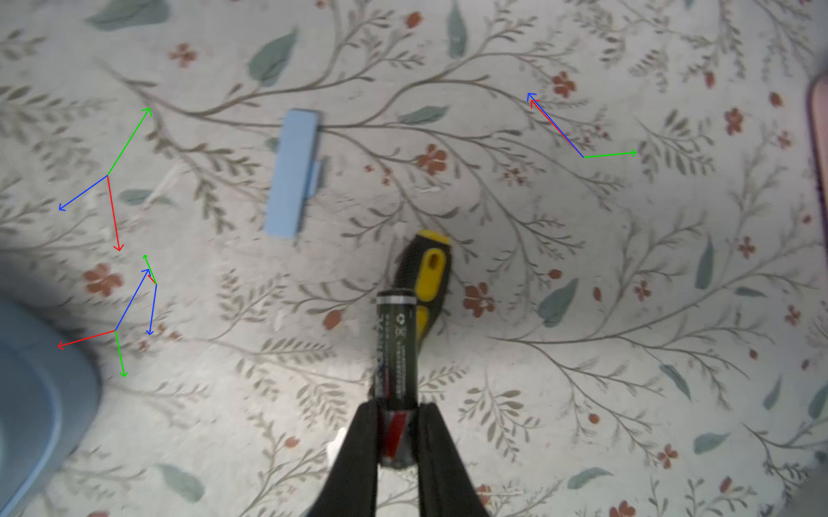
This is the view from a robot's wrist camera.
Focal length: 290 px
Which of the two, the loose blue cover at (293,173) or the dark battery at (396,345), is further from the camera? The loose blue cover.
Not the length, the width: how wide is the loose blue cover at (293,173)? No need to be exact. Approximately 2 centimetres.
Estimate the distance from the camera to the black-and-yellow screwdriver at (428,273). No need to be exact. Approximately 13 centimetres.
